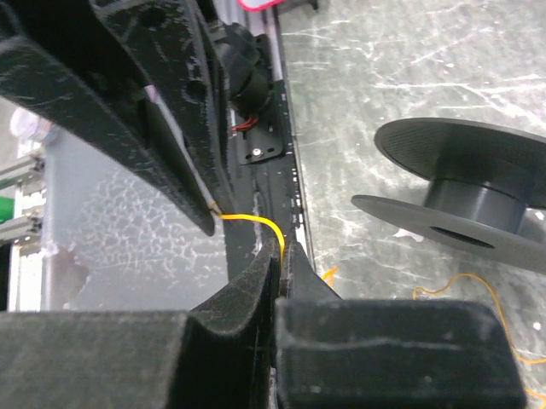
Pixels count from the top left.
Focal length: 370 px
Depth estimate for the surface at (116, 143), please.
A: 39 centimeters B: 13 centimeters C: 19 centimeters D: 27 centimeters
B
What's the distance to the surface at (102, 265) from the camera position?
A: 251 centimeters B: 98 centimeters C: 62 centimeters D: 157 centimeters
C
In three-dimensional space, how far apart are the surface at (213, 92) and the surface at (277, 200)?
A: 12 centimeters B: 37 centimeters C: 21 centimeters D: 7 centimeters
B
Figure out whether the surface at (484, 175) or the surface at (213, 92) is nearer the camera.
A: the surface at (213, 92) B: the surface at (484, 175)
A
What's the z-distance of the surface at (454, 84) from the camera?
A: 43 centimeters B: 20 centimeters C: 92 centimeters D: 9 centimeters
A
